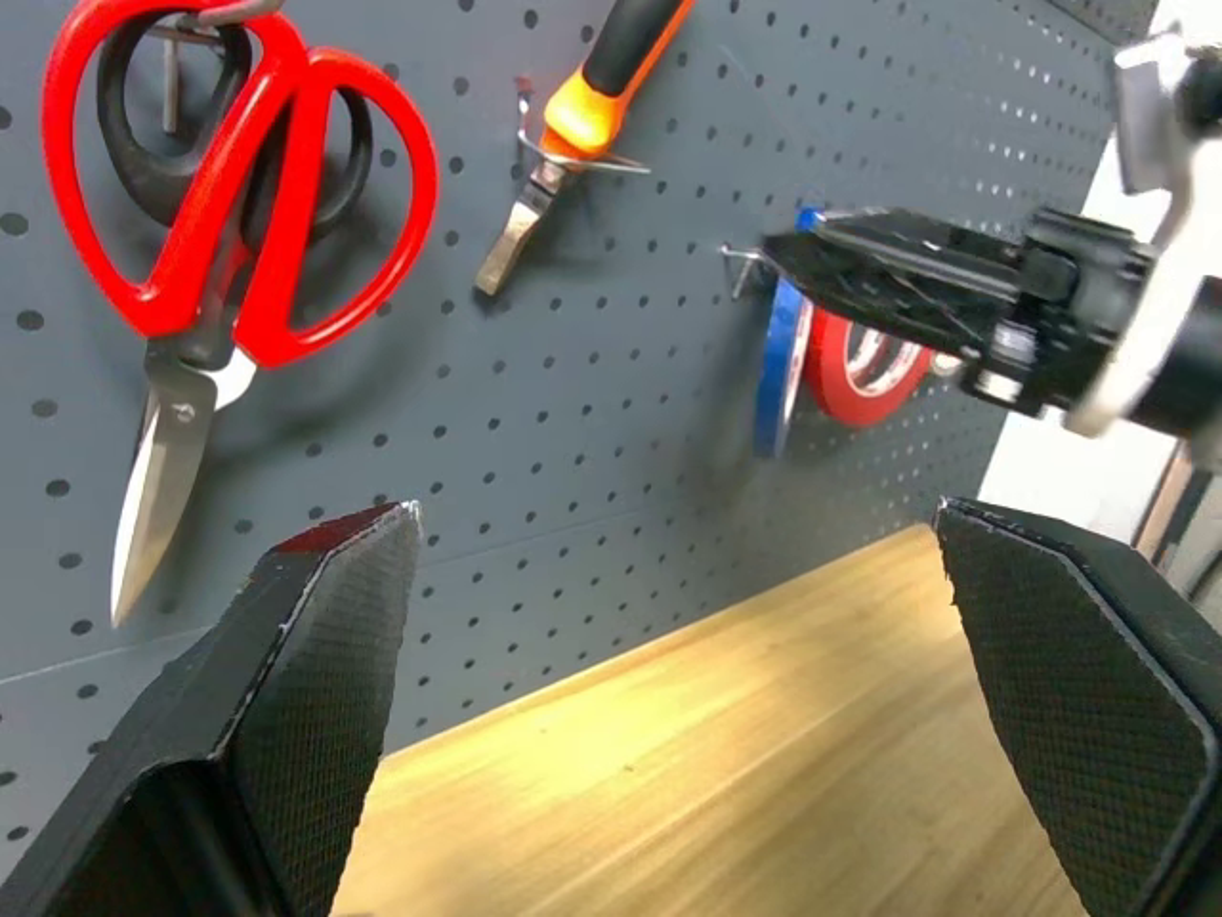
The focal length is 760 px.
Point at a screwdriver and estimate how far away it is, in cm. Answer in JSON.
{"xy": [583, 115], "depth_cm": 25.3}
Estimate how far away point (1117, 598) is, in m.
0.07
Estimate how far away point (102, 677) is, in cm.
26.5
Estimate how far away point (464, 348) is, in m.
0.30
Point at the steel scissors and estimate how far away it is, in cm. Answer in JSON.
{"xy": [197, 335], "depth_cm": 20.0}
